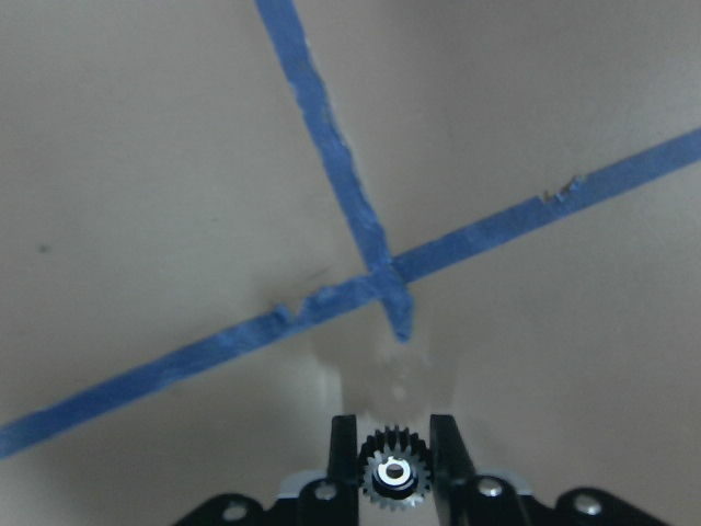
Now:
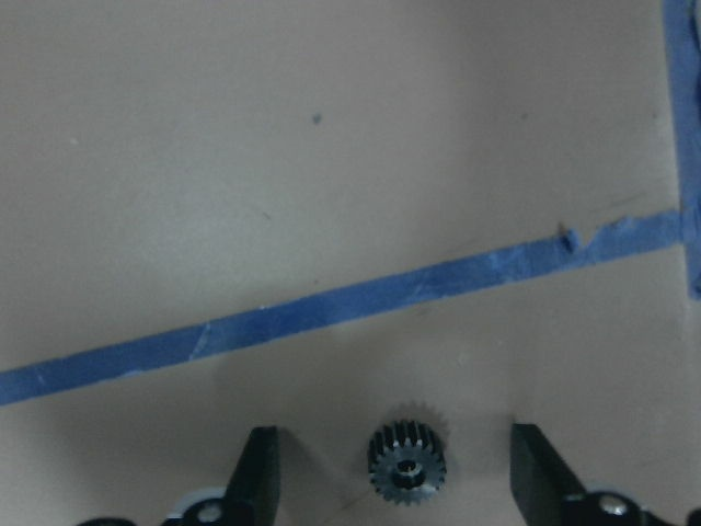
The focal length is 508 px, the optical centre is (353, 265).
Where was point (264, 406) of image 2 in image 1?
[62, 490]
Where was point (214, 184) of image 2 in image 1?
out of view
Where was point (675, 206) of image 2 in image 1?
[361, 271]
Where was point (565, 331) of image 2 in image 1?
[301, 385]
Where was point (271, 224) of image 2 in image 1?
[28, 340]
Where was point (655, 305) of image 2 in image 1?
[370, 351]
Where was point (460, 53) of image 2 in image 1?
[148, 181]
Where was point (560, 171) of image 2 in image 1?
[258, 259]
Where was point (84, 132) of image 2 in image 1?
out of view
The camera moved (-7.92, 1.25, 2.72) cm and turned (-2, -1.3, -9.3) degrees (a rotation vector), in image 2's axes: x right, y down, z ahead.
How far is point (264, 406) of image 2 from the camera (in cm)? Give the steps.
Same point in image 1: (62, 490)
Lens distortion: small
Corrected for the turn = (62, 490) rotated by (2, 1.3, 9.3) degrees = (51, 419)
Disparity in x = 51 - 264 = -213 px
Pixels from centre = 51 - 353 = -302 px
Depth = (focal length * move right - pixels from centre * move ahead) / disparity = (508 * (-7.92) - (-302) * 2.72) / (-213) = (-4023.36 - (-821.44)) / (-213) = -3201.92 / (-213) = 15.0 cm
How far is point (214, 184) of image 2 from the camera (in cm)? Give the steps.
Same point in image 1: out of view, so can't triangulate
Estimated depth ≈ 13.3 cm
